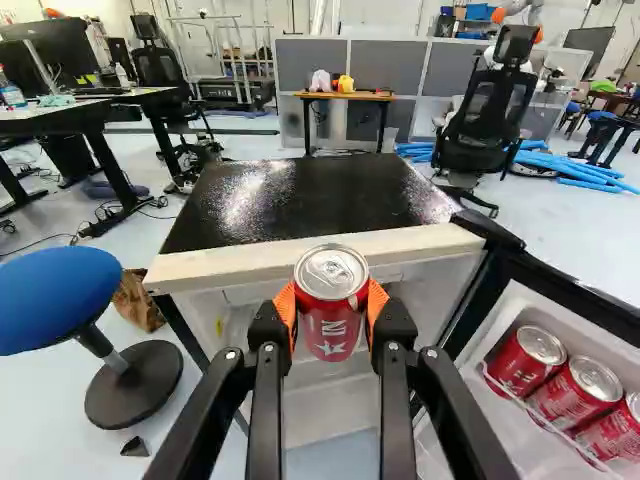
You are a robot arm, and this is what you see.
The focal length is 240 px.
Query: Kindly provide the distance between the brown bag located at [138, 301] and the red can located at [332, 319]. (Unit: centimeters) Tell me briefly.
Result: roughly 122.6 cm
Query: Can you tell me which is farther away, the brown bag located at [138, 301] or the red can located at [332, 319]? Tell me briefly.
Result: Probably the brown bag.
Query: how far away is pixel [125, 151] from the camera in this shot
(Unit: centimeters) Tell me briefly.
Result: Roughly 309.9 cm.
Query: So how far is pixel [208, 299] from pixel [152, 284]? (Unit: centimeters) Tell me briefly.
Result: About 8.5 cm.
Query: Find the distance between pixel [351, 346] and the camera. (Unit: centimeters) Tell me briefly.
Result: Estimated at 19.9 cm.
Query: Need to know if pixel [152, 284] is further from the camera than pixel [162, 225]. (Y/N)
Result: N
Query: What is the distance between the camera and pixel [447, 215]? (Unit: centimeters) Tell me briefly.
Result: 37.8 cm, roughly.
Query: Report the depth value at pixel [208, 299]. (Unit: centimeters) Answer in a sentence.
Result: It's 33.2 cm away.
